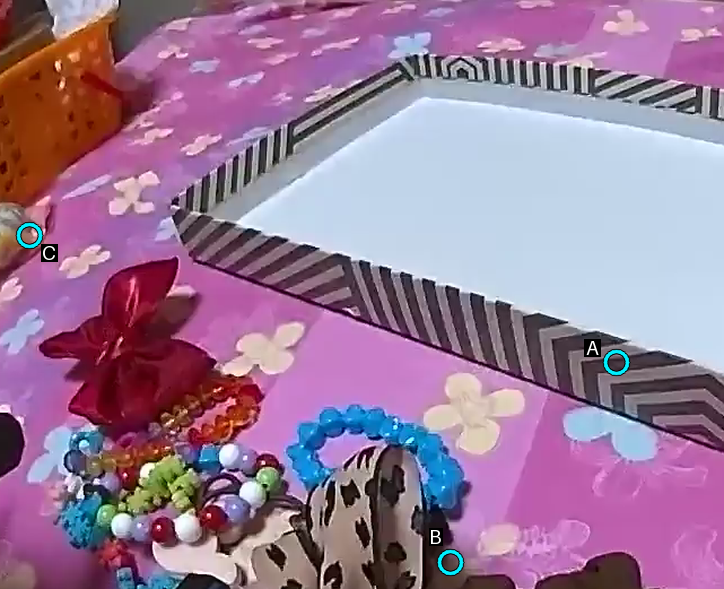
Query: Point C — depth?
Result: 48.9 centimeters.
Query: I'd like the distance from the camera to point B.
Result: 20.6 centimeters.
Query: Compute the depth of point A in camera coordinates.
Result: 22.0 centimeters.
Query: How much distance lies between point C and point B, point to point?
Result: 42.1 centimeters.
